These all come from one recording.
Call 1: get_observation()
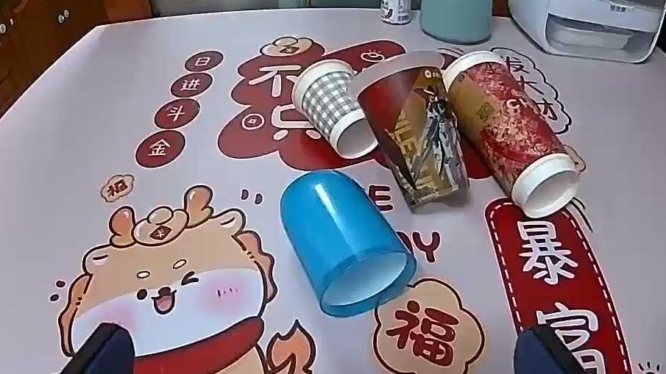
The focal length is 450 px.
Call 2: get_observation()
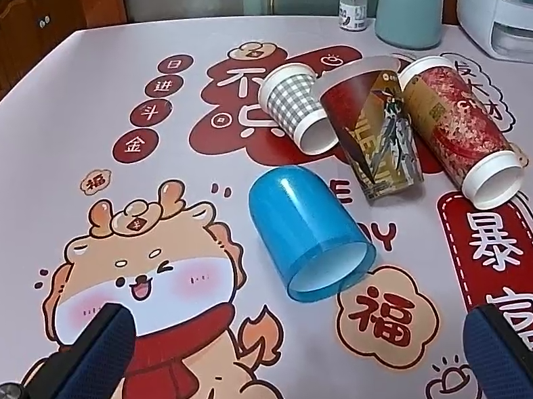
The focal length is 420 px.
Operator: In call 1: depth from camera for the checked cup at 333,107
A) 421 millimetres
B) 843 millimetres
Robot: A
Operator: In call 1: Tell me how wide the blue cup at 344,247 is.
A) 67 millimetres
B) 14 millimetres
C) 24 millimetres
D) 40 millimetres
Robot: A
